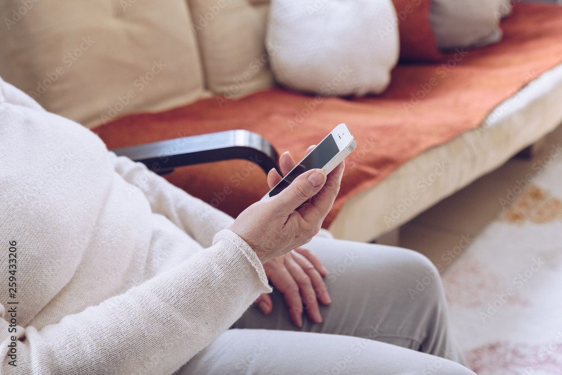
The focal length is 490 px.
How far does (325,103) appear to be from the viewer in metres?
1.62

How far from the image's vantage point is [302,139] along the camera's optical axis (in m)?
1.30

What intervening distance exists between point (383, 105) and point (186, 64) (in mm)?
664

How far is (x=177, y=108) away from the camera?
5.14ft

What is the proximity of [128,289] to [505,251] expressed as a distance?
1.28 m

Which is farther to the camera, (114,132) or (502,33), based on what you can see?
(502,33)

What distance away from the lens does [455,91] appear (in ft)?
5.41

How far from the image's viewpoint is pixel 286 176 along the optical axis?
69 centimetres

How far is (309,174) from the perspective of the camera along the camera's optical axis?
58 cm

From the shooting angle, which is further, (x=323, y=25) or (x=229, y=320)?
(x=323, y=25)

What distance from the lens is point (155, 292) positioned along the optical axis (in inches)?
22.5

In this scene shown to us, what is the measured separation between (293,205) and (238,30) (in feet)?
4.11

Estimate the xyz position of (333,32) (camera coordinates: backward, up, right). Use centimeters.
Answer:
(-162, 52, 18)

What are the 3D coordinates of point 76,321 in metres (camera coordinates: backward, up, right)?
(-0.55, -0.15, -0.23)

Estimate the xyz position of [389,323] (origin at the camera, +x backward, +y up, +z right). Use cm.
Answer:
(-79, -22, 18)

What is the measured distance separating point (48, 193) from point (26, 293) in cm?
13

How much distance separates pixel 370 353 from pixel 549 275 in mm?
1008

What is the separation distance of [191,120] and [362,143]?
53cm

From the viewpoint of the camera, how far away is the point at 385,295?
80 centimetres

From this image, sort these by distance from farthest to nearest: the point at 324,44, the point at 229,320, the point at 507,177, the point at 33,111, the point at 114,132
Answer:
the point at 507,177 → the point at 324,44 → the point at 114,132 → the point at 33,111 → the point at 229,320

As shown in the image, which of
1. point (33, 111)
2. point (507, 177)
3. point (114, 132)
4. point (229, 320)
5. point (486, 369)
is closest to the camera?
point (229, 320)

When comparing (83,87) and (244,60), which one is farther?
(244,60)

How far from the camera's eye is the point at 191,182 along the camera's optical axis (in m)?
1.16
